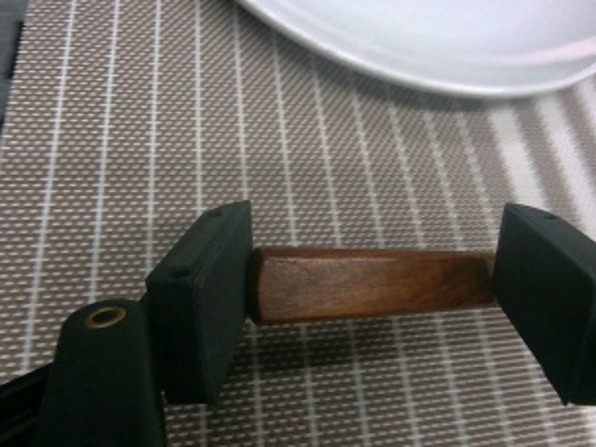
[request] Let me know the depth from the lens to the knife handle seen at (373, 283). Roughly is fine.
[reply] 0.11 m
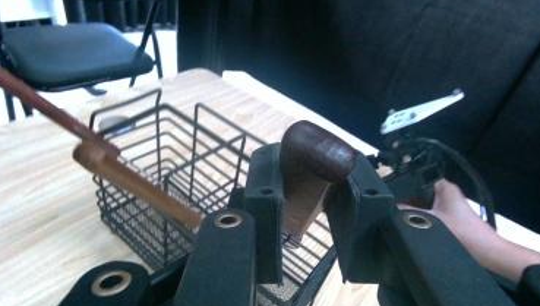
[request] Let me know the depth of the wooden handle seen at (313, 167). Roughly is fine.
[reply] 0.08 m
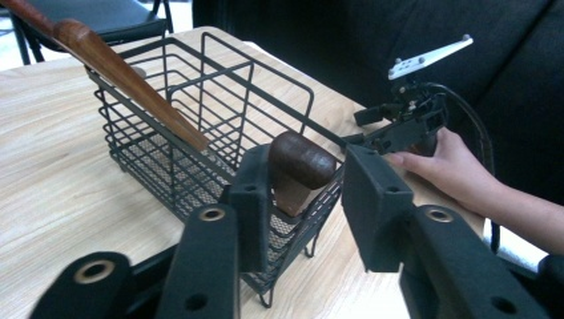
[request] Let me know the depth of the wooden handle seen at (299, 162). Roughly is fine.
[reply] 0.10 m
